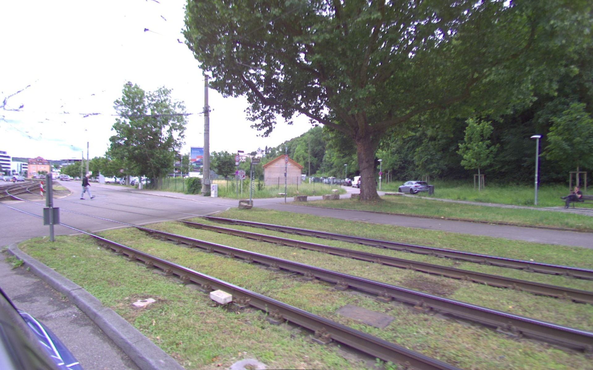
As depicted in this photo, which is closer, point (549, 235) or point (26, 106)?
point (549, 235)

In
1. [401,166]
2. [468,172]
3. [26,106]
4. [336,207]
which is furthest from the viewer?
[401,166]

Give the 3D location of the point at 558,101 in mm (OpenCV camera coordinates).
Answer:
(20430, -6129, 23590)

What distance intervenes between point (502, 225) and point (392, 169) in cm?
3863

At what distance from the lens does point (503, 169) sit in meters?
31.2

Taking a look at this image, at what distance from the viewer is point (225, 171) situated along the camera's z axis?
6817cm

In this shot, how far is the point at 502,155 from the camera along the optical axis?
1308 inches

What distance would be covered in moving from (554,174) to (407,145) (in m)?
23.5

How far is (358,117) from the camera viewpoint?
17209 millimetres

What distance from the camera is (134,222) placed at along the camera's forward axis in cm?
971

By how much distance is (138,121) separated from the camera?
3919 centimetres

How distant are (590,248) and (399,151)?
139 feet

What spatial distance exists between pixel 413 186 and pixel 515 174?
9.98m

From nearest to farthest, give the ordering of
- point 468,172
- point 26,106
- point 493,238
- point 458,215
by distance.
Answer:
1. point 493,238
2. point 458,215
3. point 26,106
4. point 468,172

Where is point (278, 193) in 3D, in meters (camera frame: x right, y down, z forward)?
(-1.25, 0.85, 28.16)

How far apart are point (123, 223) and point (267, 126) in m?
13.4

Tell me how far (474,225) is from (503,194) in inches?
646

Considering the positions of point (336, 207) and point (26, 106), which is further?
point (26, 106)

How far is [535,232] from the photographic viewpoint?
8.80 m

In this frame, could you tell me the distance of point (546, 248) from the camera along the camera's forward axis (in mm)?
6866

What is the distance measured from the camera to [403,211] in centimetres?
1382

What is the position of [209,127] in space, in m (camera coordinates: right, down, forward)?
(-7.69, -5.09, 28.66)
